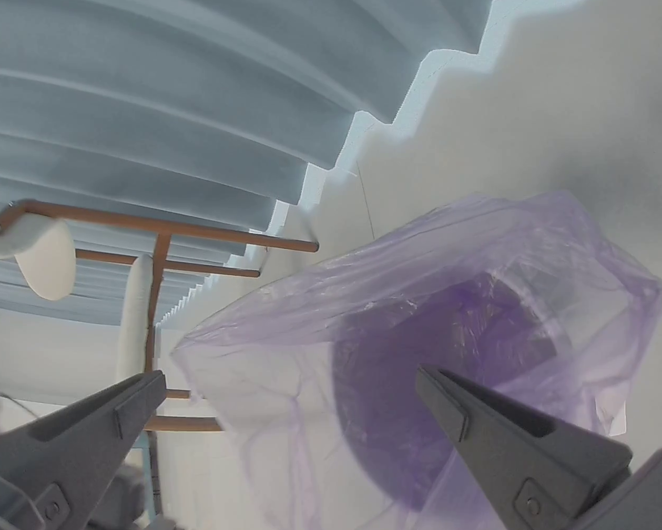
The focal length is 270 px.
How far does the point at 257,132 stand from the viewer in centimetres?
50.0

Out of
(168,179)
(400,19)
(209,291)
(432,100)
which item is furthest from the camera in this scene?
(209,291)

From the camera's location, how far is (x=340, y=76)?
405mm

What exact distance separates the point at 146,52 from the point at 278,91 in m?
0.262

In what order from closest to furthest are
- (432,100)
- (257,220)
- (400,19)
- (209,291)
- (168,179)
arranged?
(400,19)
(432,100)
(168,179)
(257,220)
(209,291)

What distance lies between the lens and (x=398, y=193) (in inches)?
20.97

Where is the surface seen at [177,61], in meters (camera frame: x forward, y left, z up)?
(0.349, 0.260, 0.352)

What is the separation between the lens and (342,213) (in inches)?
26.04

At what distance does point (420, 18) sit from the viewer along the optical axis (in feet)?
1.176

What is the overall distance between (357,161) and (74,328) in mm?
3988

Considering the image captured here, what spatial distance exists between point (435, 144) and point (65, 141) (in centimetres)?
77.7

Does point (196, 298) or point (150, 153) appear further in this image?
point (196, 298)

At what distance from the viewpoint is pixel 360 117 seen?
0.627m

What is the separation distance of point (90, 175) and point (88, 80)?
13.48 inches

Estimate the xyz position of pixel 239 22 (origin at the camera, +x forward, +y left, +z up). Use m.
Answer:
(0.280, 0.119, 0.337)

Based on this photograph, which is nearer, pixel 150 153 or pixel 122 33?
pixel 122 33

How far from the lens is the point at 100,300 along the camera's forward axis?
1.777m

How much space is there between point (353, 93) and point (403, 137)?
148mm

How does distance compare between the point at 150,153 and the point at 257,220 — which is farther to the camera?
the point at 257,220

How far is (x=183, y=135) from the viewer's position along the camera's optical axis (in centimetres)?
51.6

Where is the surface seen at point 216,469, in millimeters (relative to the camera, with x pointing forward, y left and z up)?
(1183, 571, -1103)

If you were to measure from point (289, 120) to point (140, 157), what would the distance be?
1.156 ft

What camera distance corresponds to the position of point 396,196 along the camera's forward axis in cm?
53.6
